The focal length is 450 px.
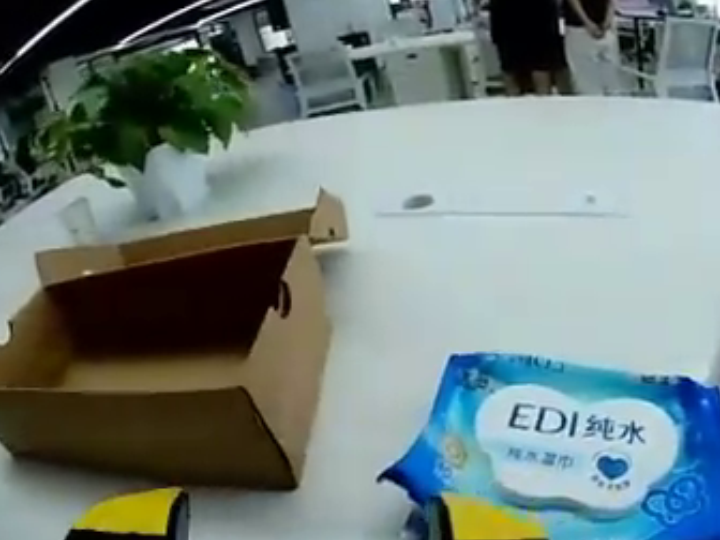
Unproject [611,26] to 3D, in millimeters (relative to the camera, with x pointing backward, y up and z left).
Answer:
(-2121, 1440, -1540)

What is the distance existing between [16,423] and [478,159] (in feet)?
2.141

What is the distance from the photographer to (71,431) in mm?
243

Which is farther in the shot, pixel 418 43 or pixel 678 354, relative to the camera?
pixel 418 43

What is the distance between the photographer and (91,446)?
0.820 feet

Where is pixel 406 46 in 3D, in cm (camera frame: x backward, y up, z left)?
(-290.2, 156.8, -35.5)

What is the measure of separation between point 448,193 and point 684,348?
0.356 metres

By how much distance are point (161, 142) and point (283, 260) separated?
44.6 centimetres

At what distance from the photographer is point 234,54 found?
5236mm

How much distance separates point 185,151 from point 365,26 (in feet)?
16.620

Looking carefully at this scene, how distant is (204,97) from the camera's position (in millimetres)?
663

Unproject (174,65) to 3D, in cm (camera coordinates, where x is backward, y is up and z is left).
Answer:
(-65.1, 34.4, 29.7)

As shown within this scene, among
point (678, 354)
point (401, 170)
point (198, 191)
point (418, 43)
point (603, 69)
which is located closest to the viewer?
point (678, 354)

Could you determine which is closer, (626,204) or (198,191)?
(626,204)

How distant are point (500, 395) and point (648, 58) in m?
3.628

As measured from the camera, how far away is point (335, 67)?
10.320ft

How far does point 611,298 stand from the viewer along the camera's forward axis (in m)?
0.328

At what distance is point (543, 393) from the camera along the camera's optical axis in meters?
0.227

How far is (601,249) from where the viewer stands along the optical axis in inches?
15.27

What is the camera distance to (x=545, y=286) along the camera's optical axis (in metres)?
0.363

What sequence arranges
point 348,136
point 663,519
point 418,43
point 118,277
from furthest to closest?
point 418,43, point 348,136, point 118,277, point 663,519

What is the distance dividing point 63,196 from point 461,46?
2.820 metres

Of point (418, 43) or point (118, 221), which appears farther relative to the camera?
point (418, 43)
